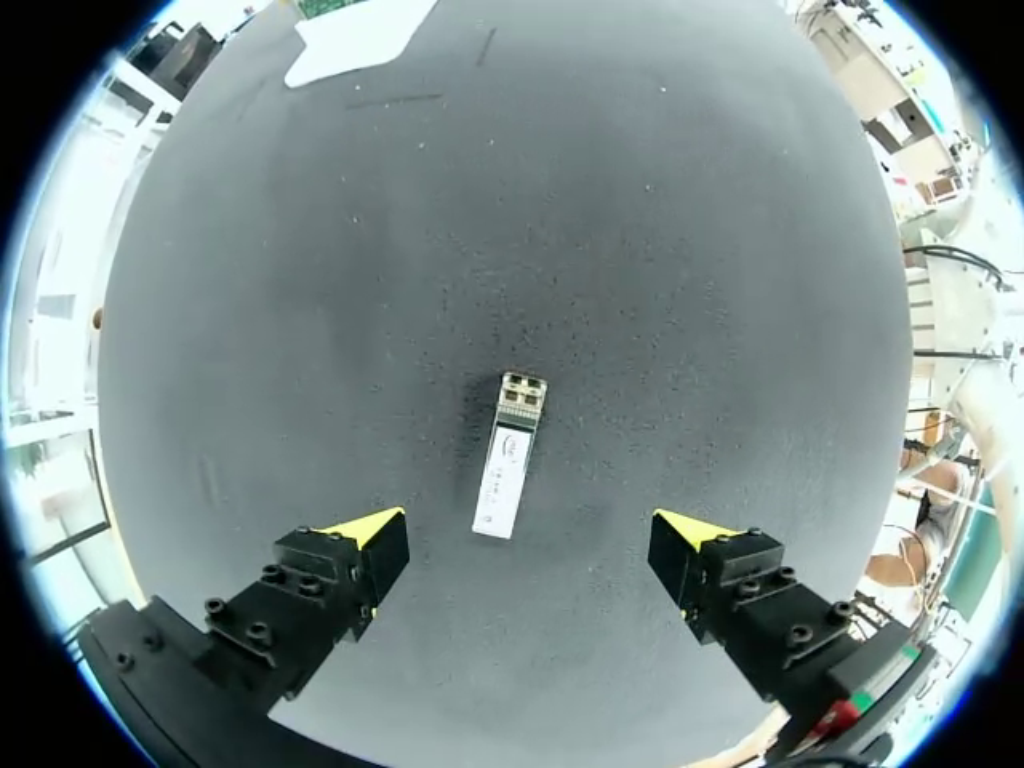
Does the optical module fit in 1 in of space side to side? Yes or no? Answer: yes
